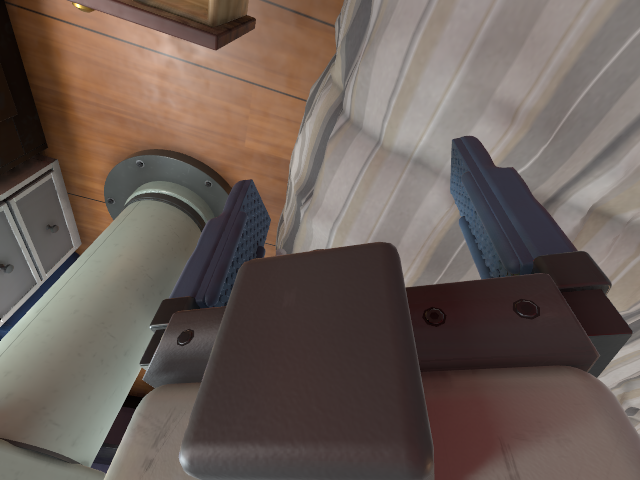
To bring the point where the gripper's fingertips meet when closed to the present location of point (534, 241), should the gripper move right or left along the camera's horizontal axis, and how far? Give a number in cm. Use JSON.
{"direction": "right", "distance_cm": 4.4}

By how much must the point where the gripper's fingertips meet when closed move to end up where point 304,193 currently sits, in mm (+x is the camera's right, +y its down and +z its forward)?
(-40, -47, 342)

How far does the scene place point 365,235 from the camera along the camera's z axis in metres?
0.37

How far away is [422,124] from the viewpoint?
28.5cm

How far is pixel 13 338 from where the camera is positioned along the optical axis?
1.941ft

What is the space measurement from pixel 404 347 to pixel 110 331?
78.9cm

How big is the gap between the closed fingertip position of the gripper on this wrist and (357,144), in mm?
204

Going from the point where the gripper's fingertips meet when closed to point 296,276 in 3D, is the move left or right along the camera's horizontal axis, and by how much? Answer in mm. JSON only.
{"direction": "left", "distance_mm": 19}

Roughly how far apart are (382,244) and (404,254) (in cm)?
32.3

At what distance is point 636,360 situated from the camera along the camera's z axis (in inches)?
19.77

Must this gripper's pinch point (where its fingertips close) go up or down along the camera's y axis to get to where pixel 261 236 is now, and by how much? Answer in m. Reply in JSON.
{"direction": "down", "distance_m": 0.026}

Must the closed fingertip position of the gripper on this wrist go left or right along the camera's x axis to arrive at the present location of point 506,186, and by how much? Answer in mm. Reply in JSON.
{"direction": "right", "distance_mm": 47}

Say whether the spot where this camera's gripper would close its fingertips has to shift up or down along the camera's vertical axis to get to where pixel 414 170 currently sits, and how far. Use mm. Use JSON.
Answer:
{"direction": "up", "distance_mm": 45}

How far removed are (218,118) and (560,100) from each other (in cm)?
86.9

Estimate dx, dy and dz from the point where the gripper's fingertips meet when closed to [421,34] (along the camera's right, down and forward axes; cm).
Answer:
(6.7, -13.8, 9.5)

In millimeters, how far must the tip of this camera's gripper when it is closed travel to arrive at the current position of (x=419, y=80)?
168

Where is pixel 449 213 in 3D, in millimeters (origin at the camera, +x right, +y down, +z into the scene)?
(139, -28, 331)

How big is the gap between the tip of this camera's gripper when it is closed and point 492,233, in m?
0.08

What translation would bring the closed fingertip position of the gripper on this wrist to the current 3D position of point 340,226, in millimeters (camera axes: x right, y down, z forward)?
(10, 12, 222)

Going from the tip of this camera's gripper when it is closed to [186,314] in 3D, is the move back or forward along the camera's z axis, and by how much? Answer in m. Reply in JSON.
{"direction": "back", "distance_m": 0.070}
